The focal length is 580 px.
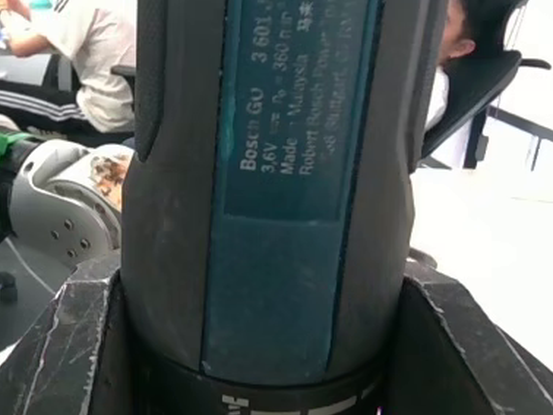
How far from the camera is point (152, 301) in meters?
0.07

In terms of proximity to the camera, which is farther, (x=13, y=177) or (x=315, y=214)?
(x=13, y=177)

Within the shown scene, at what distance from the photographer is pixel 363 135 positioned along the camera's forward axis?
2.47 inches

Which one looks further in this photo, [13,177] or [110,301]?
[13,177]

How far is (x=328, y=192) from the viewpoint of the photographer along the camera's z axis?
0.06m

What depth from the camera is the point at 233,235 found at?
0.06m

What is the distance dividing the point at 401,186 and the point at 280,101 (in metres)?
0.02

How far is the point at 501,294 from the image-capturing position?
0.45 m

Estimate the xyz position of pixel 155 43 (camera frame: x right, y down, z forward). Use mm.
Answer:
(-13, -18, 62)

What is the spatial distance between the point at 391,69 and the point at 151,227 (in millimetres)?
32

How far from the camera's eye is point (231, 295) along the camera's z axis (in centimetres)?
6.6

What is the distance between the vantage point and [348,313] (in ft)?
0.23

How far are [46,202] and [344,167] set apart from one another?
230mm

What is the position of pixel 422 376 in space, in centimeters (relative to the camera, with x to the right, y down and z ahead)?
(1.8, 2.1, 7.4)

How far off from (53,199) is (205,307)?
215 millimetres

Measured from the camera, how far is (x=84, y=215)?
257 millimetres

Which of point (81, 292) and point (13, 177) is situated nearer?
point (81, 292)

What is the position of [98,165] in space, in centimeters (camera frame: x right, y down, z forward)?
(-8.5, -2.0, 27.1)

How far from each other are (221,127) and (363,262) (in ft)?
0.07

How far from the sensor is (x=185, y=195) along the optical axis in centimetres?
6.4

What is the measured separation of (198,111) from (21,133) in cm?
27.2
